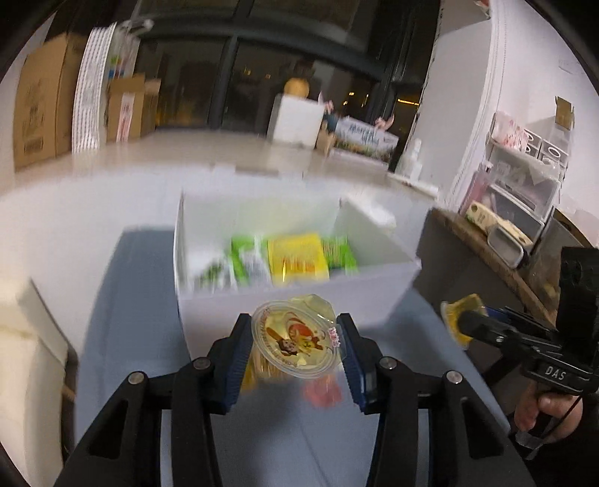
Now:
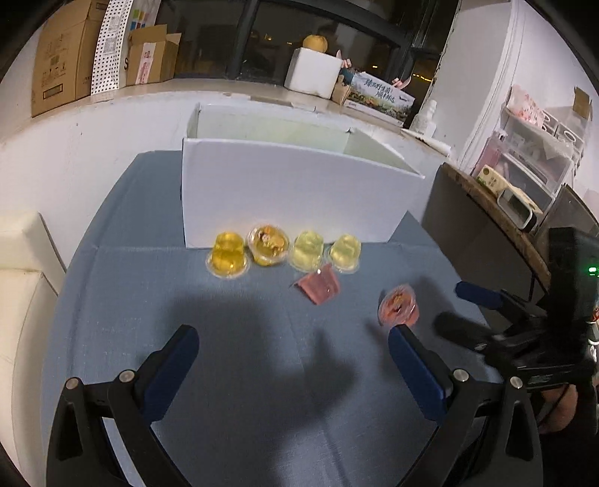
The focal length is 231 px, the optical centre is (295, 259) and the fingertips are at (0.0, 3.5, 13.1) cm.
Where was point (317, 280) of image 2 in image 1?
[321, 386]
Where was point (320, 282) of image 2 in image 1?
[324, 388]
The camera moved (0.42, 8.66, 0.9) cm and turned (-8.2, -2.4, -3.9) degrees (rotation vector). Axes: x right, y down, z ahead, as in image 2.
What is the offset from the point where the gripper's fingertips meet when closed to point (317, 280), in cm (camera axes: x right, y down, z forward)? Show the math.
Same point in image 1: (321, 386)
Lens distortion: too large to triangulate
Depth ~ 21.3 cm
Right of the camera = (x - centre x) * depth / focal length = (317 - 295) * 21.3 / 231 = 2.0 cm
Down from the camera = (y - centre y) * depth / focal length = (280 - 259) * 21.3 / 231 = 1.9 cm
From the fingertips = (right, down, depth) - fingertips = (2.0, 1.9, 21.3) - (0.0, 3.5, 13.1) = (2.0, -1.6, 8.2) cm
If I closed now, would that point be between the fingertips? no
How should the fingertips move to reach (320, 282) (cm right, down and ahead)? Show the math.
Same point in image 1: (324, 388)
Lens distortion: too large to triangulate
Depth ~ 21.3 cm
Right of the camera = (x - centre x) * depth / focal length = (320 - 295) * 21.3 / 231 = 2.3 cm
Down from the camera = (y - centre y) * depth / focal length = (282 - 259) * 21.3 / 231 = 2.1 cm
From the fingertips = (right, down, depth) - fingertips = (2.3, 2.1, 21.3) - (0.0, 3.5, 13.1) = (2.3, -1.4, 8.2) cm
If I closed now, would that point be between the fingertips? no
